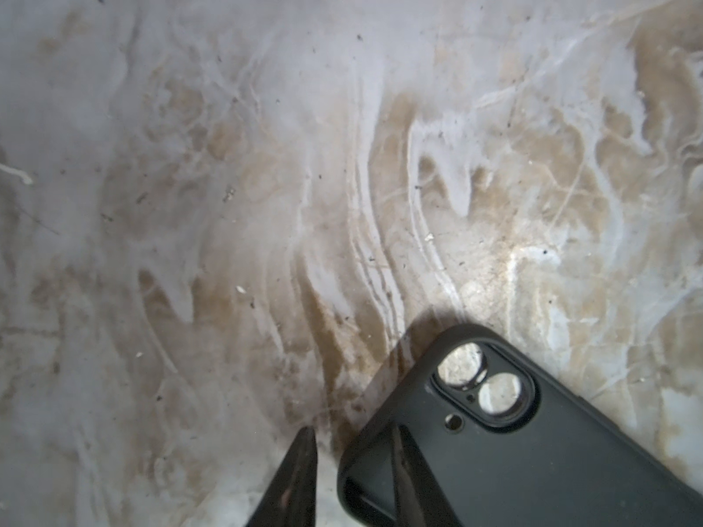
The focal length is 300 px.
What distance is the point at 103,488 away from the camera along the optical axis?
0.341ft

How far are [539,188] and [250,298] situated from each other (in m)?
0.097

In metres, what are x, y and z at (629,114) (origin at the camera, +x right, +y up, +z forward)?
(0.084, 0.042, 0.091)

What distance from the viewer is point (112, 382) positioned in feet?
0.326

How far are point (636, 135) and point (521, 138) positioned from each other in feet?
0.116

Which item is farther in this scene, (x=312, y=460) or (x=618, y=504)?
(x=618, y=504)

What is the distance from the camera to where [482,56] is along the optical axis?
89mm

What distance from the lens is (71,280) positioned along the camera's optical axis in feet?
0.313

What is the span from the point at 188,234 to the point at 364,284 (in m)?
0.057

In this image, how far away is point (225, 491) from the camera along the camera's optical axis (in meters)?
0.104

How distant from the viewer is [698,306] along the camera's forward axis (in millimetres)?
97

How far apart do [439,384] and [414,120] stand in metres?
0.079

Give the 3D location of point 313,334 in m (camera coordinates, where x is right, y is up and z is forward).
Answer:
(-0.013, -0.022, 0.098)

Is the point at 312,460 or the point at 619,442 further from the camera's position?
the point at 619,442

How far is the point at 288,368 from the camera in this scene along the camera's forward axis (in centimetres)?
9.9

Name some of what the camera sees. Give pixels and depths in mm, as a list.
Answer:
- phone case (534,456): 100 mm

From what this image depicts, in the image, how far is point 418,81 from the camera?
8.9 centimetres
